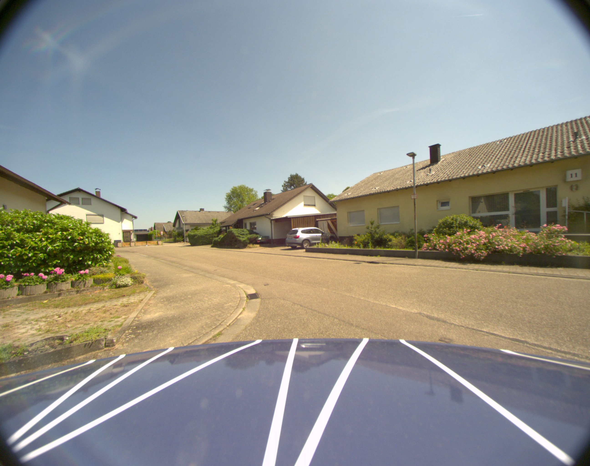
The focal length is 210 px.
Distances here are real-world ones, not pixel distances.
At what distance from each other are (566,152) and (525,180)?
151 cm

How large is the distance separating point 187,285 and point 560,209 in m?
15.3

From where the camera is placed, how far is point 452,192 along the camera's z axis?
11.8m

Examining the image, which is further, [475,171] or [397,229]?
[397,229]

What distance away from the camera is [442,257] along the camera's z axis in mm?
8819

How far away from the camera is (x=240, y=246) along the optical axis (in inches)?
818

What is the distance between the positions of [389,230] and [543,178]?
7.42m

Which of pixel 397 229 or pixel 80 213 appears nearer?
pixel 397 229

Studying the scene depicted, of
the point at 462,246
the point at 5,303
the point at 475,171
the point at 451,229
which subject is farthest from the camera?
the point at 475,171

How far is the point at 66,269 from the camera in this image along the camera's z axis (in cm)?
551

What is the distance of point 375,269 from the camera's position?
26.3ft

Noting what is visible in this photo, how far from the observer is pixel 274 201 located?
26.9m

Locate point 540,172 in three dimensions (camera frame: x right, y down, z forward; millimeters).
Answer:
(10878, -2805, 9245)

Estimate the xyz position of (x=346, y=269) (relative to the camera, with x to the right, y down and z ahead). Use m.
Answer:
(2.00, 1.35, 8.19)

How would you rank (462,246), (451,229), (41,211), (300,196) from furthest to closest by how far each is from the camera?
(300,196), (41,211), (451,229), (462,246)

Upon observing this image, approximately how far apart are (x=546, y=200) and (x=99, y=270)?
57.6ft

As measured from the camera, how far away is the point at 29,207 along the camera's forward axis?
11.6m

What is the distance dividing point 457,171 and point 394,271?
905cm

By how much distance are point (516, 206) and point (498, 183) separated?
139 cm

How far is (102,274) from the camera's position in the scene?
612 cm

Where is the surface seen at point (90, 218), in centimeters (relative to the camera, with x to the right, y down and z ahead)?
(-3267, -264, 3291)

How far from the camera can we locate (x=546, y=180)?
9111 millimetres

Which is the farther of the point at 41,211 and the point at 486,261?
the point at 41,211
